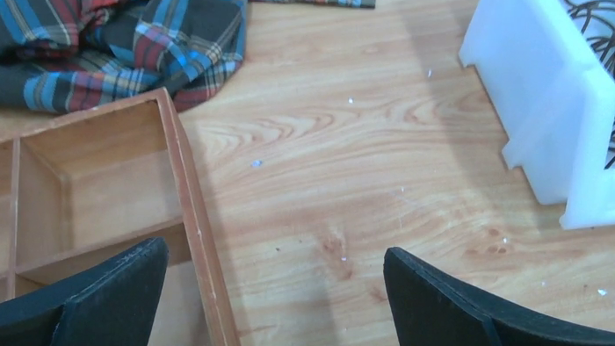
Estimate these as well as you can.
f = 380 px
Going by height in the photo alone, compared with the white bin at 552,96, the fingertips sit lower.
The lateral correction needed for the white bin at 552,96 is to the right.
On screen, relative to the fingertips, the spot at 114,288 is lower.
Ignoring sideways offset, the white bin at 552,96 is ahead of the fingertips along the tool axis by 0.08 metres.
